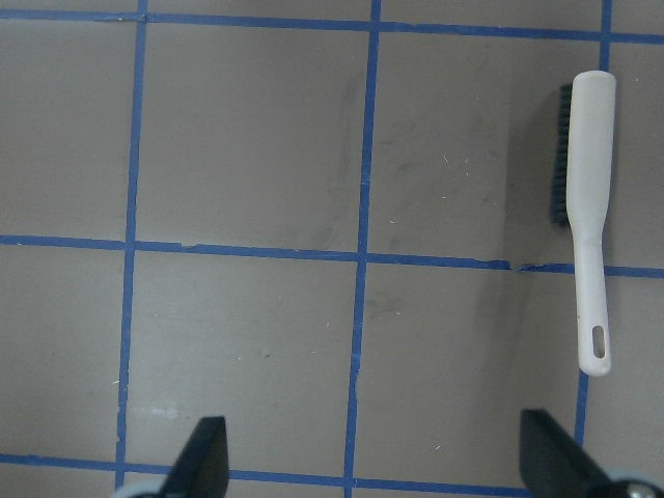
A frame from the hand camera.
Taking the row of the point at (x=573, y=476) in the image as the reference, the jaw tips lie above it.
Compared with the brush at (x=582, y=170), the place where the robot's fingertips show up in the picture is lower.
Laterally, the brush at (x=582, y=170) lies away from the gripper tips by 213 mm to the right.
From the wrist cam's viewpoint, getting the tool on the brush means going up.
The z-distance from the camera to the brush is 440 mm.
